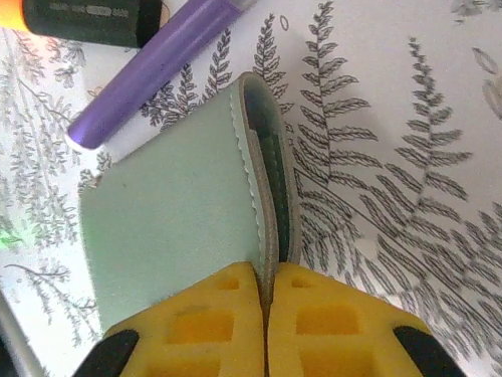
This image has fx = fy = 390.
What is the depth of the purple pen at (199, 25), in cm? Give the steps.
Real size ≈ 1.5 cm
Opposite edges: (180, 7), (213, 39)
Size in the image = √((213 − 180)² + (39 − 7)²) = 46 px
Distance = focal length × real size / size in the image = 390 × 1.5 / 46 = 12.7 cm
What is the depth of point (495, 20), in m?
0.096
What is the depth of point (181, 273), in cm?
11.6
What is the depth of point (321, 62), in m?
0.121
